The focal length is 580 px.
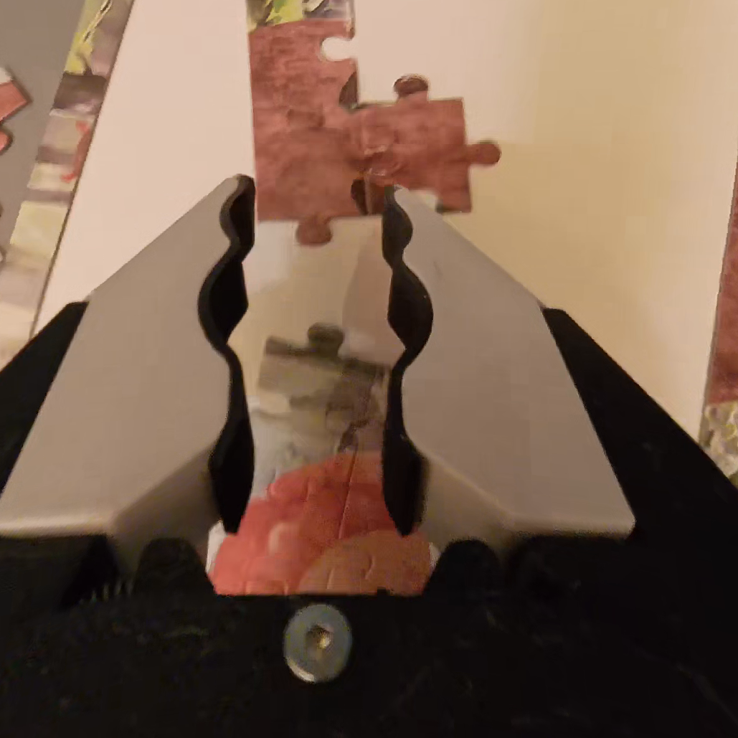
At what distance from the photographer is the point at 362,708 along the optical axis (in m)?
0.05

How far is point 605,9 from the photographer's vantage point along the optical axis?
0.17 metres

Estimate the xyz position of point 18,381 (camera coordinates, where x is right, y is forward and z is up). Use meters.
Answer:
(-0.049, 0.079, -0.001)

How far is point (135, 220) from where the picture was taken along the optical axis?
6.04 inches

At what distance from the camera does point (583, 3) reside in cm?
16.4

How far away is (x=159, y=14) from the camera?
5.84 inches

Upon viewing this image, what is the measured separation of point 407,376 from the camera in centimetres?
8.4

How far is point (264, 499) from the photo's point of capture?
0.539 ft

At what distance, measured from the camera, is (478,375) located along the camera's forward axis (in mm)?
85

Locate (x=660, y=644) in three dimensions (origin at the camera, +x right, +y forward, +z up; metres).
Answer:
(0.026, 0.062, -0.024)

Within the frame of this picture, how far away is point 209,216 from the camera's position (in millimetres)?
110

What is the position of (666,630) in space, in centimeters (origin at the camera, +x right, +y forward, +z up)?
(2.8, 6.3, -2.3)

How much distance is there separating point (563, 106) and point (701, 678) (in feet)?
0.50
